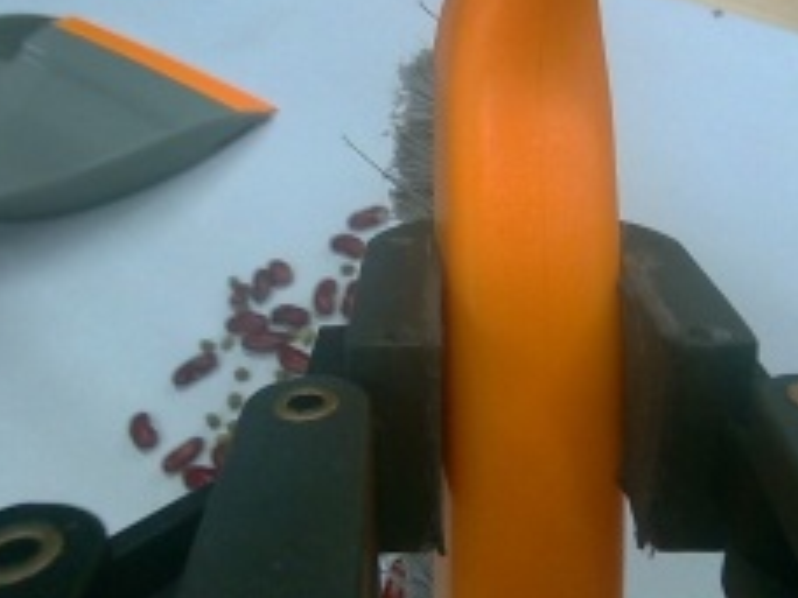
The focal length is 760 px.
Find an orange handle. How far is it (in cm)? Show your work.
Position in the image: (526, 162)
Edges: (446, 293), (614, 293)
Size in the image = 614 - 446 = 168 px
True size ~ 1.7 cm
Distance = focal length * true size / size in the image = 760 * 1.7 / 168 = 7.7 cm
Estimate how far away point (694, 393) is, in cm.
7.1
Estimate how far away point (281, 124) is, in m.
0.357
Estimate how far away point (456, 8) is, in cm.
8.2
